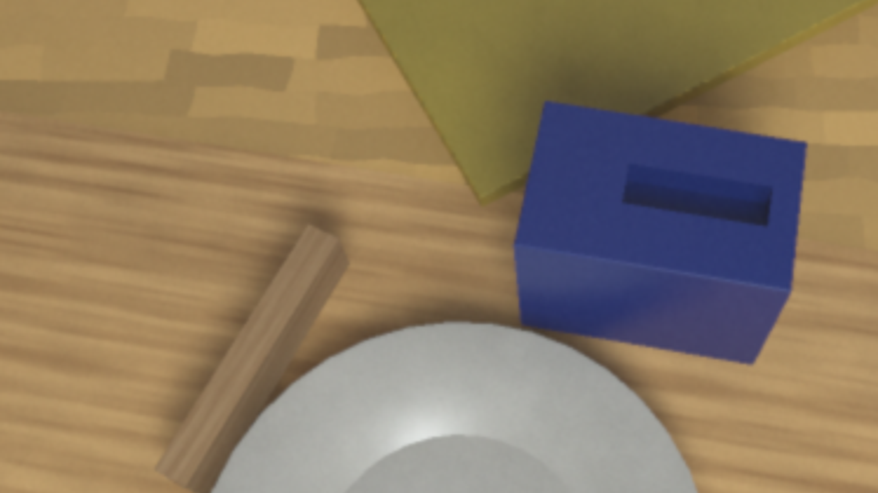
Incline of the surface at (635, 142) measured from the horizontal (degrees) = 0°
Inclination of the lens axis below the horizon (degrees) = 67°
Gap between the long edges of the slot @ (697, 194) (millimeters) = 13 millimetres
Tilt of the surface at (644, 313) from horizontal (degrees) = 90°
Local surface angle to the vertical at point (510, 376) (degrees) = 77°
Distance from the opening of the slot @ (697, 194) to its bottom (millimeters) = 11 millimetres
